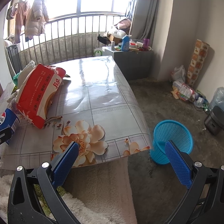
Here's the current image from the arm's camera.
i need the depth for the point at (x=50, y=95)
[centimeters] Estimated at 22.3 centimeters.
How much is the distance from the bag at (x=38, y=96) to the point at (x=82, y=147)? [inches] Estimated: 5.9 inches.
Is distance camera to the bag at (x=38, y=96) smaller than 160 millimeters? no
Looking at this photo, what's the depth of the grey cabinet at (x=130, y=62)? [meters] I'd say 1.108 meters.
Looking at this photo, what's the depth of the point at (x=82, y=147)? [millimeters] Its depth is about 183 millimeters.
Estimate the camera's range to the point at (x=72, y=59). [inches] It's roughly 82.2 inches from the lens.
